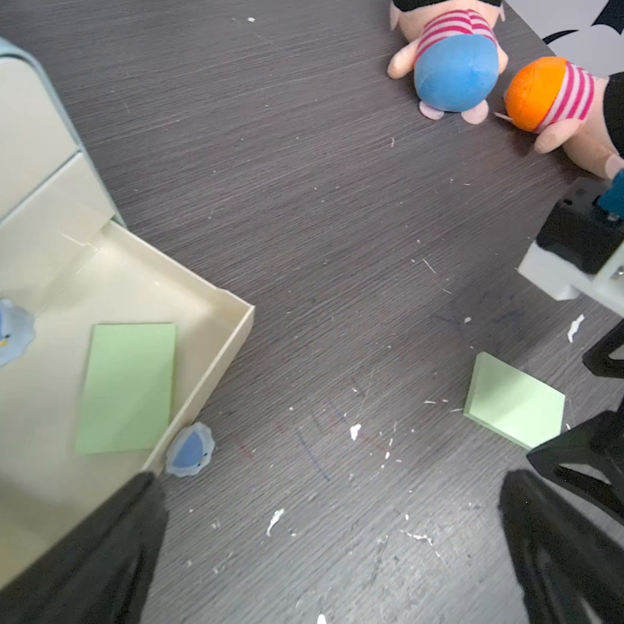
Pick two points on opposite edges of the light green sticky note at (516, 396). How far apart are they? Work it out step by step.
True span ≈ 5.5 cm
Endpoints: (497, 433), (527, 375)
Apparent span = √((527 - 497)² + (433 - 375)²) = 65 px
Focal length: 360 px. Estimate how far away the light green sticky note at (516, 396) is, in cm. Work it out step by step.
Distance = focal length × true span / apparent span = 360 × 5.5 / 65 = 30.5 cm
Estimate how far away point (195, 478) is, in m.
0.235
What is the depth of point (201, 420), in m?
0.248
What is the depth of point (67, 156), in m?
0.176
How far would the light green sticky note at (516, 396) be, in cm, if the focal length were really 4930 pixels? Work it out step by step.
Distance = focal length × true span / apparent span = 4930 × 5.5 / 65 = 417.2 cm
